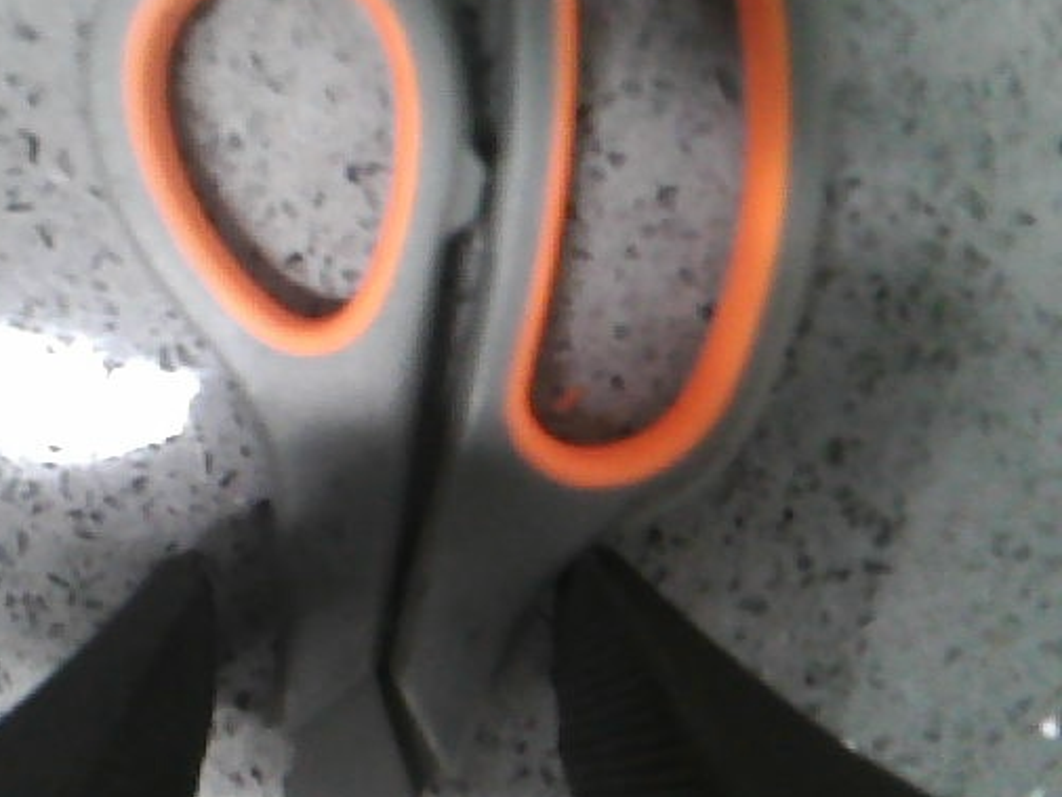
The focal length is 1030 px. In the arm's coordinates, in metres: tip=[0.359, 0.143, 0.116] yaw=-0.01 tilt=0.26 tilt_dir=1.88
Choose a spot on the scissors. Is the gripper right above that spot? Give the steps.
Scissors: at (404, 600)
Spot straight below the gripper: (403, 627)
Error right in the picture ≈ 0.000 m
Error up in the picture ≈ 0.003 m
Picture right, in the arm's axes = (cos(yaw), sin(yaw)) = (cos(-0.01), sin(-0.01)) = (1.000, -0.010)
Picture up, in the arm's axes = (-sin(yaw), cos(yaw)) = (0.010, 1.000)
Move = error right * picture right + error up * picture up = 0.000 * (1.000, -0.010) + 0.003 * (0.010, 1.000) = (0.000, 0.003) m
Goal = tip + move = (0.359, 0.143) + (0.000, 0.003) = (0.359, 0.146) m
Length of the move = sqrt(0.000^2 + 0.003^2) = 0.003 m
Lined up (within 0.02 m)? 0.003 < 0.02, so yes
